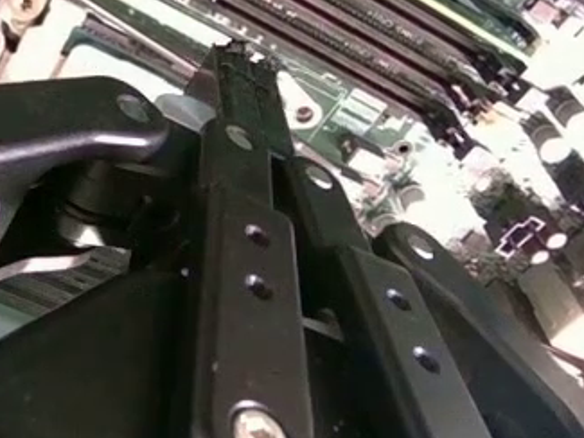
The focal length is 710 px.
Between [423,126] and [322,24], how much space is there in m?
0.046

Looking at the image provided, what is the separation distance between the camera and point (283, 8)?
180 mm

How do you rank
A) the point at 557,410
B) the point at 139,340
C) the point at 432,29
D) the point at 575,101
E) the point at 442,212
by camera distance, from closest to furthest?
the point at 139,340 → the point at 557,410 → the point at 432,29 → the point at 575,101 → the point at 442,212

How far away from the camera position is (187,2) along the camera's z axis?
0.178m

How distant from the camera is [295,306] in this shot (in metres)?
0.086

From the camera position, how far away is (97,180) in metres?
0.104

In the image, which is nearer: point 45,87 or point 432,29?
point 45,87

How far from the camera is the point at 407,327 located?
0.092m

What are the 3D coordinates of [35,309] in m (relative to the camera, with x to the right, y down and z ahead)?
(-0.088, 0.031, 0.238)

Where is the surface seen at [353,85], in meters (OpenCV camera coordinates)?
(0.016, -0.036, 0.194)

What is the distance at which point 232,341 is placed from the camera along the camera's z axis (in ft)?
0.244

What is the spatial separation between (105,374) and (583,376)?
0.654ft

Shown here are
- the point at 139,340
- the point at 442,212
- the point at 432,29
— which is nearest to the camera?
the point at 139,340

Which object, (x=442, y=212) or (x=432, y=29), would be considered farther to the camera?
(x=442, y=212)

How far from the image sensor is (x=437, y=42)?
18.8cm

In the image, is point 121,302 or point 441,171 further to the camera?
point 441,171

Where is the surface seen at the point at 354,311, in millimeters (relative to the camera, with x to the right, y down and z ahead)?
(8, 11, 93)

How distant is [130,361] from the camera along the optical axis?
74 millimetres

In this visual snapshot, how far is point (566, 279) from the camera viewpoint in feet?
0.770

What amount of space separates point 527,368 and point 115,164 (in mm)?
65

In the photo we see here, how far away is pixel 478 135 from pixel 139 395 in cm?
14.3

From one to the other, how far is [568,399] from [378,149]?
11.6 centimetres
